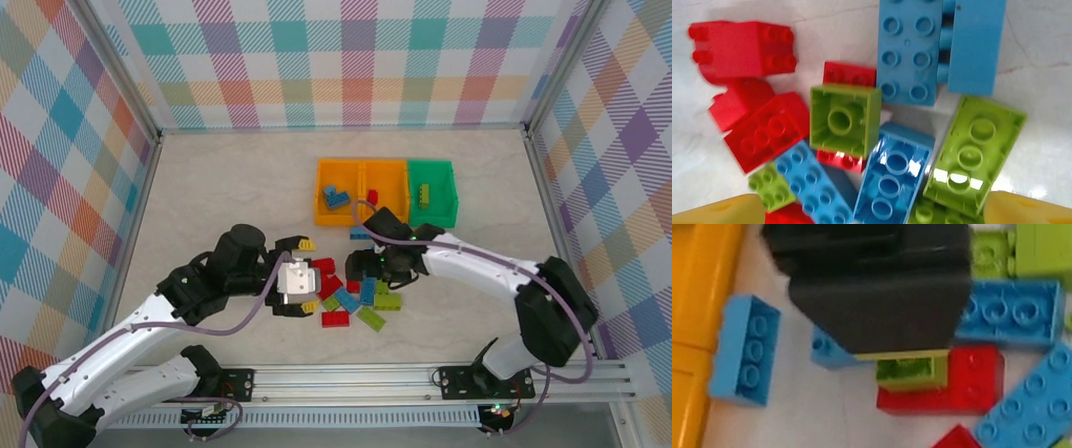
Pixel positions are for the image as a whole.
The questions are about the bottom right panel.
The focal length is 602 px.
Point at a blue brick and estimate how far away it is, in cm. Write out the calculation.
Position in the image: (745, 347)
Edges: (719, 344), (775, 354)
Apparent size = sqrt((775 - 719)**2 + (354 - 344)**2) = 57 px
Real size ~ 3.6 cm
Distance = focal length * real size / apparent size = 602 * 3.6 / 57 = 38.0 cm
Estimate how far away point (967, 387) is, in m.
0.296
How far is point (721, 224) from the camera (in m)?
0.398
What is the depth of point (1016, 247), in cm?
30.5
